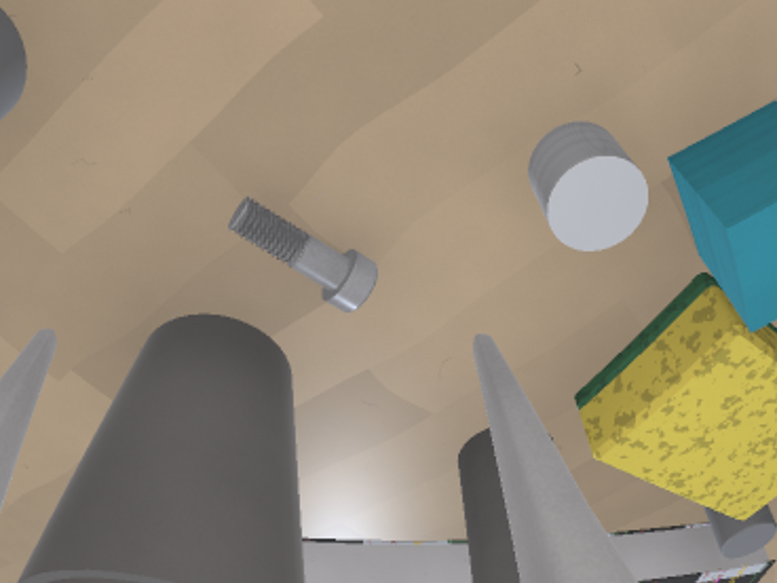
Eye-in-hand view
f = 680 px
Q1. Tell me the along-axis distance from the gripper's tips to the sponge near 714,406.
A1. Around 0.019 m

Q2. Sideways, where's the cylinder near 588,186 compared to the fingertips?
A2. Right: 0.073 m

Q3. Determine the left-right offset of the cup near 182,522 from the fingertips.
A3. Left: 0.016 m

